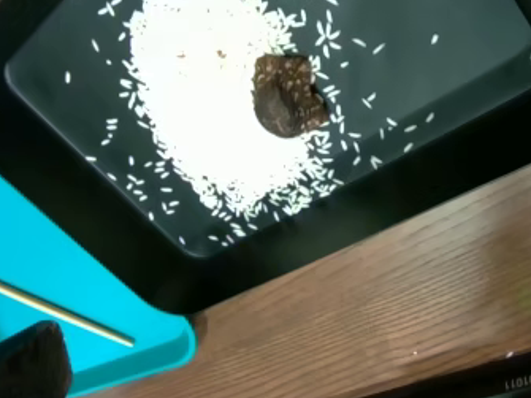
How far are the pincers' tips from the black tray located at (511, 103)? 18.3 cm
